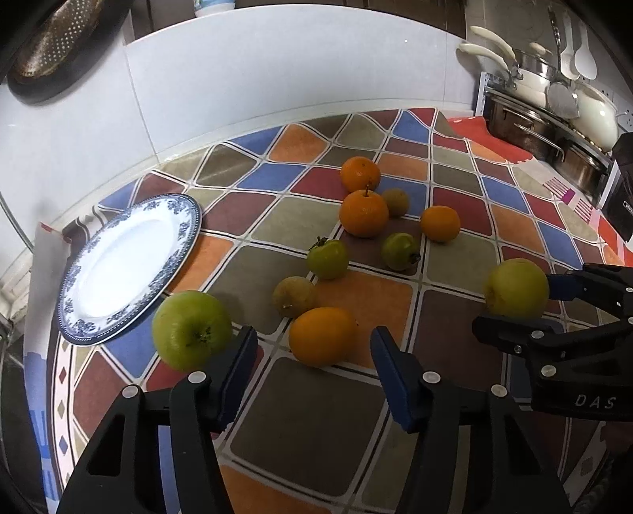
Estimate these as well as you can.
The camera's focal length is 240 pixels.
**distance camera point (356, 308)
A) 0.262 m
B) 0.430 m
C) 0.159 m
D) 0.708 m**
C

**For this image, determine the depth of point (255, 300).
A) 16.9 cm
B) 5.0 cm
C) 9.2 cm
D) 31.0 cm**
A

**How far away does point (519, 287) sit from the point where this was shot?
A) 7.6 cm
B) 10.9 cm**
B

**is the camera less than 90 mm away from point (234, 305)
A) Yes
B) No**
B

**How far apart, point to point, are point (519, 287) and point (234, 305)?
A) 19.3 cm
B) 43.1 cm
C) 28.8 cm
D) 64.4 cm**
A

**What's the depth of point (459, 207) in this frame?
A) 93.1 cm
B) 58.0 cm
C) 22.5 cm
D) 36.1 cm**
C

